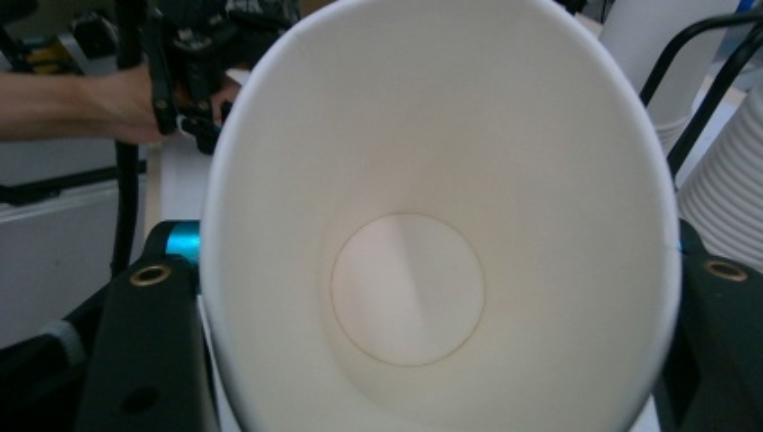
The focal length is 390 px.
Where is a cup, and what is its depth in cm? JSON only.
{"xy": [432, 224], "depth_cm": 13.4}
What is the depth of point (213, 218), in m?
0.07
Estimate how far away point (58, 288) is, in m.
1.03
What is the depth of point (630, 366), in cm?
6.5
